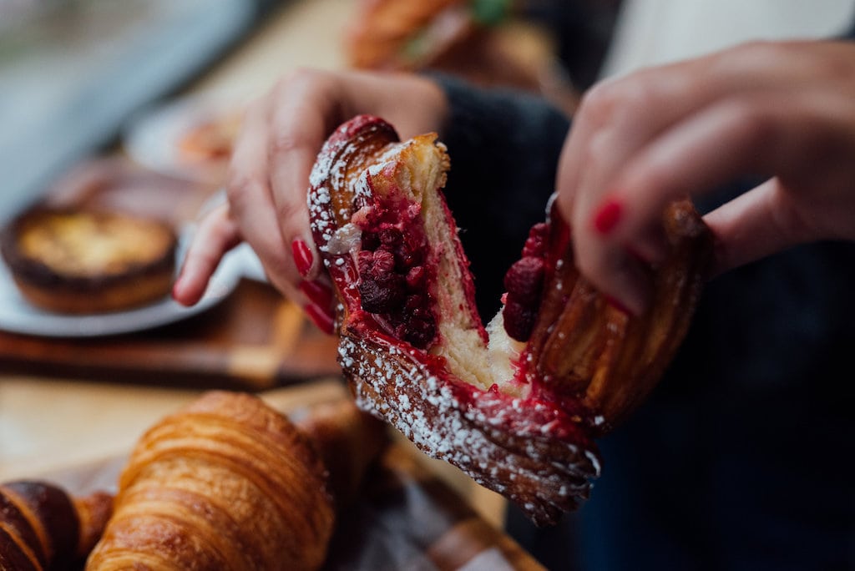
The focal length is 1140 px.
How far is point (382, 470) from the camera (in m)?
0.445
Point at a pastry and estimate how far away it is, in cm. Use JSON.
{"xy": [465, 358], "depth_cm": 31.5}
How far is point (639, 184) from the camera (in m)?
0.255
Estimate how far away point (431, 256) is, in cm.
31.6
